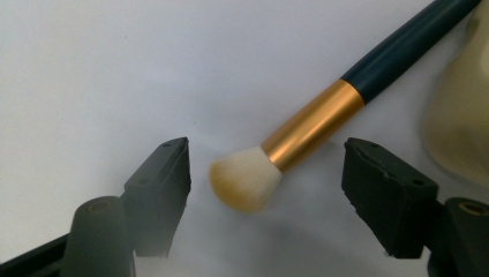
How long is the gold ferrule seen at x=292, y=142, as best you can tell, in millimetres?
~46 millimetres
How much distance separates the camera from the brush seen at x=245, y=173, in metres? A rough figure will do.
~0.10 metres
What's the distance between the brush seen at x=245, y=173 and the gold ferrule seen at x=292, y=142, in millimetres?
~24 millimetres
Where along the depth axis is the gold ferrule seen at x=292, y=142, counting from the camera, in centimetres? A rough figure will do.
~11 centimetres
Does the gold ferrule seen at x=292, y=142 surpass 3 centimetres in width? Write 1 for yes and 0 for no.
0
